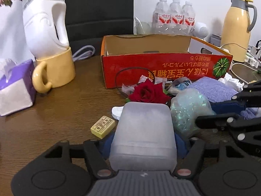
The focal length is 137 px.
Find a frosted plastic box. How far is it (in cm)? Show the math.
Location: (144, 132)
Endpoints: (114, 136), (174, 136)
Size in pixels = 174 - 114 = 60 px
Actual size ≈ 5.7 cm
Depth = focal length × actual size / size in pixels = 137 × 5.7 / 60 = 13.0 cm
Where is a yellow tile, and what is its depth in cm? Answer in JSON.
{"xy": [103, 126], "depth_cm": 17.6}
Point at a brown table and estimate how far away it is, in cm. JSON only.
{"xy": [63, 108], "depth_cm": 21.7}
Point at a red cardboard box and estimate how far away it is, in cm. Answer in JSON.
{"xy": [164, 68], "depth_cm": 27.1}
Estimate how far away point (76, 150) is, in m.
0.085
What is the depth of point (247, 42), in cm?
44.2
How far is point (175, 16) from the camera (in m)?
0.494
